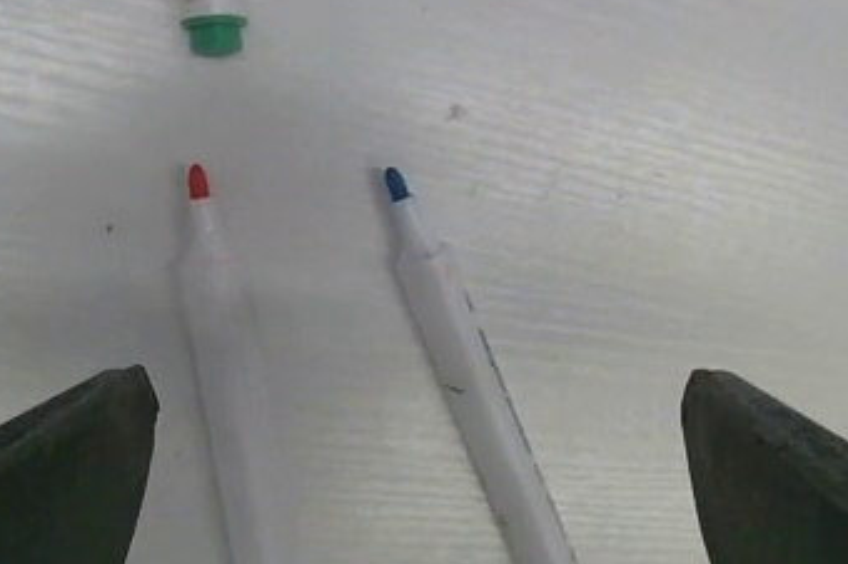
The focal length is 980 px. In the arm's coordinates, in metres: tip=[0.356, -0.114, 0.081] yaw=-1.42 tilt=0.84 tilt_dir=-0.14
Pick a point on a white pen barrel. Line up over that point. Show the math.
White pen barrel: at (440, 305)
Where the gripper would land: (334, 327)
Offset right in the picture ~ 0.022 m
Offset up in the picture ~ 0.005 m
Picture right, in the arm's axes = (cos(yaw), sin(yaw)) = (cos(-1.42), sin(-1.42)) = (0.150, -0.989)
Picture up, in the arm's axes = (-sin(yaw), cos(yaw)) = (0.989, 0.150)
Move = offset right * picture right + offset up * picture up = 0.022 * (0.150, -0.989) + 0.005 * (0.989, 0.150) = (0.008, -0.021) m
Goal = tip + move = (0.356, -0.114) + (0.008, -0.021) = (0.364, -0.135) m
Length of the move = sqrt(0.008**2 + (-0.021)**2) = 0.022 m
Lined up before the move (within 0.02 m)? 0.022 >= 0.02, so no
